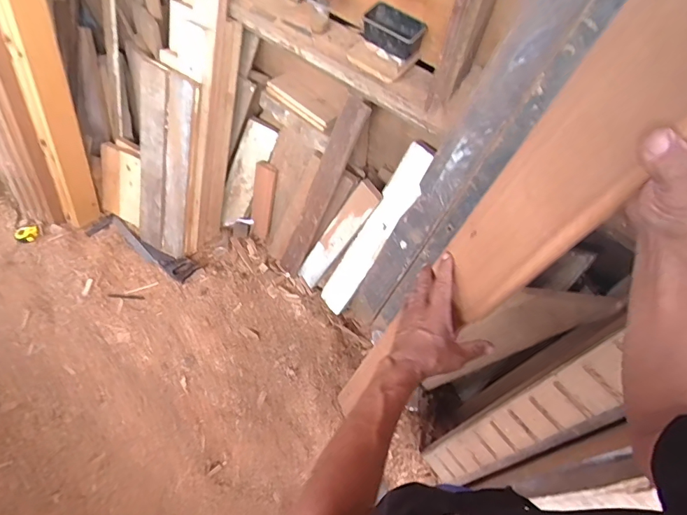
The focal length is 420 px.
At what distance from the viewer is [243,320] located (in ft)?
4.921

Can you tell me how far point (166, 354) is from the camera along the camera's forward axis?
56.58 inches

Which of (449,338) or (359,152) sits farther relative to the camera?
(359,152)

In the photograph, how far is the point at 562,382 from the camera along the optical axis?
2.596 ft

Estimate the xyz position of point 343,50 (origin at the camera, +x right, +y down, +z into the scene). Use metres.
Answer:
(-0.001, -0.514, 1.050)

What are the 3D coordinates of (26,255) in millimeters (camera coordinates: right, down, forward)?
(-1178, -7, 1577)

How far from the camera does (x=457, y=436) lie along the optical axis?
1139 millimetres

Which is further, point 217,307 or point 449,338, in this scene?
point 217,307

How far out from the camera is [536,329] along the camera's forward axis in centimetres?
107.3

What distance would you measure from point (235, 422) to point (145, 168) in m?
0.906

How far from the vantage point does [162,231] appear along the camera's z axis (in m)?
1.565

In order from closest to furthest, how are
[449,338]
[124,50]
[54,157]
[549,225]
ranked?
[549,225] → [449,338] → [54,157] → [124,50]

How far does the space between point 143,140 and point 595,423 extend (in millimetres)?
1466

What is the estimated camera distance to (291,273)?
1.599 metres

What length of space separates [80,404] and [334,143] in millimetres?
1161

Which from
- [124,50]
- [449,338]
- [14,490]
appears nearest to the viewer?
[449,338]

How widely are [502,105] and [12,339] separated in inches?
65.48

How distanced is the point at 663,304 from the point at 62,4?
198.3 cm

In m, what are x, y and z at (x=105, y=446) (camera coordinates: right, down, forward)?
(-0.743, 0.588, 1.322)

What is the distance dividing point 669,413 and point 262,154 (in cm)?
138.3

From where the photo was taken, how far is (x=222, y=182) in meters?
1.580

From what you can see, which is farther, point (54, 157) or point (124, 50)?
point (124, 50)

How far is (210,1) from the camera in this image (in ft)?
3.717
